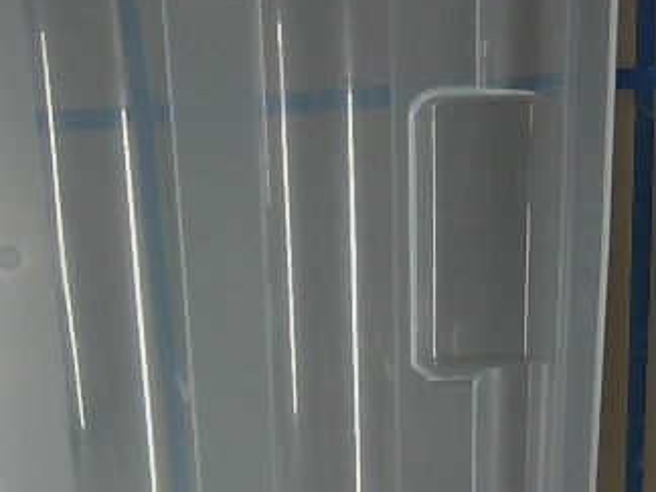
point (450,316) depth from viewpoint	475 millimeters
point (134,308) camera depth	461 millimeters
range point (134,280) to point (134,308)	14 millimeters
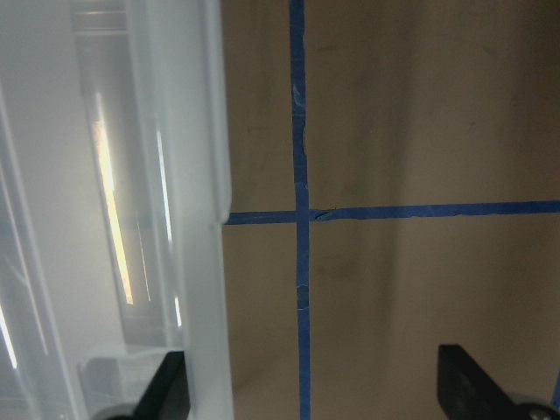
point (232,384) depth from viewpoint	368 millimeters
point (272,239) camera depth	320 millimeters
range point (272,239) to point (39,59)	204 millimeters
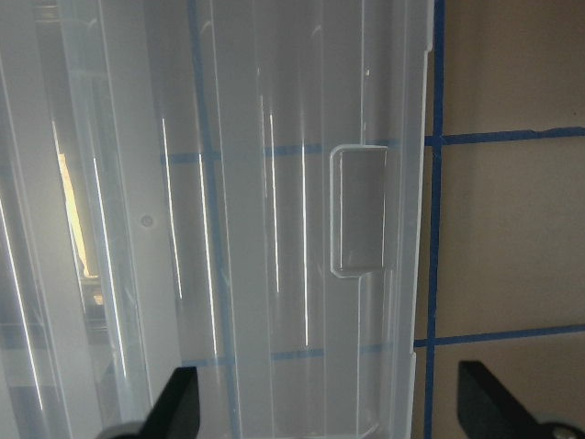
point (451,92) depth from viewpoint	438 millimeters
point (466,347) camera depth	518 millimeters
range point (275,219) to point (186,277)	116 millimeters
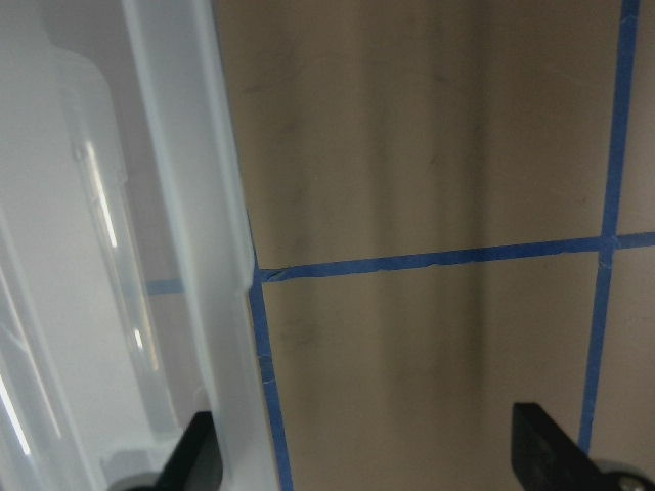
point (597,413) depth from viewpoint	363 millimeters
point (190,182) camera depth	287 millimeters
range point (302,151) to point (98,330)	185 millimeters
